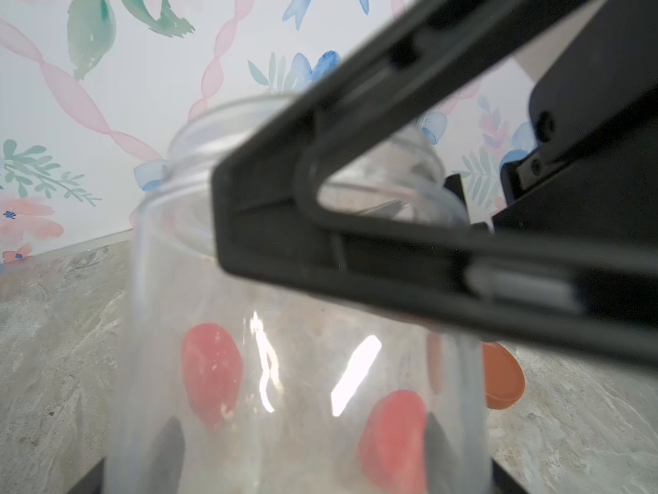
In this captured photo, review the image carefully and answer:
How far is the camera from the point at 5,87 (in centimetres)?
30.7

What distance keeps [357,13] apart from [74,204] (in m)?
0.523

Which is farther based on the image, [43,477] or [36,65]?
[36,65]

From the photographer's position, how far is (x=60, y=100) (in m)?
0.342

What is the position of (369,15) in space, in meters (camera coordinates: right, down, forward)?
(0.063, -0.354, 0.513)

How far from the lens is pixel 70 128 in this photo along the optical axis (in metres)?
0.363

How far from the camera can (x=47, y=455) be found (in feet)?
0.856

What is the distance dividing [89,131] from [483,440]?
1.666ft

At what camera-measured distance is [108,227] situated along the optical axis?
1.521ft

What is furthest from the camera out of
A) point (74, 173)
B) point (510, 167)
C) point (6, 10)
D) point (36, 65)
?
point (74, 173)

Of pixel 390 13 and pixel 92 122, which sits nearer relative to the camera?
pixel 92 122

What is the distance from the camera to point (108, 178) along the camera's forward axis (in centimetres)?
42.4

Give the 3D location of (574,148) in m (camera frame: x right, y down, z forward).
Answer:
(0.063, -0.024, 0.087)

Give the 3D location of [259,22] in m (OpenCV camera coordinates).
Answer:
(-0.102, -0.296, 0.426)

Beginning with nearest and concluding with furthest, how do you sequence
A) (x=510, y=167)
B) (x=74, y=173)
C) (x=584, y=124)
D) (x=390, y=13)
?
(x=584, y=124) < (x=510, y=167) < (x=74, y=173) < (x=390, y=13)

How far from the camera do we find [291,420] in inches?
3.78

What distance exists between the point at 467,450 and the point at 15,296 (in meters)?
0.535

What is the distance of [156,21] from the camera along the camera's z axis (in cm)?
35.6

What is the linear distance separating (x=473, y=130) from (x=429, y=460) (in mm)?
648

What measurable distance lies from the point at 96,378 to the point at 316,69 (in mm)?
528

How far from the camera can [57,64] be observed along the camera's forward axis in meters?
0.323

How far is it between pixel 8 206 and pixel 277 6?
1.493 ft

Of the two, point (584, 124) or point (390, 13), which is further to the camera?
point (390, 13)
